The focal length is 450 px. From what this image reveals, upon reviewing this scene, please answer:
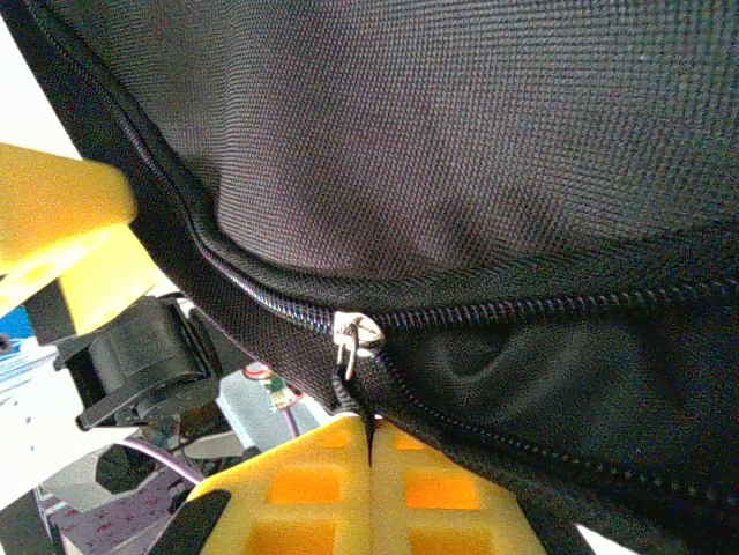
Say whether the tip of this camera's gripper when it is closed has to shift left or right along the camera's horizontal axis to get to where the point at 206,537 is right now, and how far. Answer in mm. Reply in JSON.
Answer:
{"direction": "left", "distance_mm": 21}

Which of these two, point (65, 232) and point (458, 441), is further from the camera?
point (65, 232)

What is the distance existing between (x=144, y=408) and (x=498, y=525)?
301mm

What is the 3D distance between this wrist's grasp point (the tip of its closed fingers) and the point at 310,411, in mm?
346

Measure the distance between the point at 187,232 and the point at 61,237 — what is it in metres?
0.031

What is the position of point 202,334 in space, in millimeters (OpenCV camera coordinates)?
(-124, 45, 343)

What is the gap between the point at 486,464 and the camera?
0.070 m

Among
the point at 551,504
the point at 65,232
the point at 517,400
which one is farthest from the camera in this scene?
the point at 65,232

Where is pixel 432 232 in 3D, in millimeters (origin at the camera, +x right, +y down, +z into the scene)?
(15, -9, 100)

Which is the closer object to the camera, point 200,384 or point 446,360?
point 446,360

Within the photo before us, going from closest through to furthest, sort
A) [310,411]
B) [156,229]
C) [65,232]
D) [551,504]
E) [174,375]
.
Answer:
[551,504], [65,232], [156,229], [174,375], [310,411]

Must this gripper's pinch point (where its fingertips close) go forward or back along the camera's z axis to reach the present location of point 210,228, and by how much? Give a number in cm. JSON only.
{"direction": "forward", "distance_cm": 3.2}

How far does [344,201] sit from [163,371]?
247 millimetres

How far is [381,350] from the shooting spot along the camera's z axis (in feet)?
0.323

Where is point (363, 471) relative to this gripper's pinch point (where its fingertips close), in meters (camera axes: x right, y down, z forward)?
(-0.002, -0.004, -0.025)

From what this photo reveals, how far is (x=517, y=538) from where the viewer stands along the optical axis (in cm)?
5.4

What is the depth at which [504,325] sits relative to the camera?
93 mm

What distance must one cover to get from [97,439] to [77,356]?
6.0 centimetres

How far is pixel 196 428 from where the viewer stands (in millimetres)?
2848

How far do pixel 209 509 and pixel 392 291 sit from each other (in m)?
0.057

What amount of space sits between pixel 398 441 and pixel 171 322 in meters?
0.289

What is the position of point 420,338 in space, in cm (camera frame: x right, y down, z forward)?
(1.2, 1.3, 9.7)

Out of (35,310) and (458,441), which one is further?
(35,310)

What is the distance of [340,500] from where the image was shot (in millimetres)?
62

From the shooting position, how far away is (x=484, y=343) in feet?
0.309

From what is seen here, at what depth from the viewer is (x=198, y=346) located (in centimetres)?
33.9

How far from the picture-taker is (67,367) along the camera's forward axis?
304mm
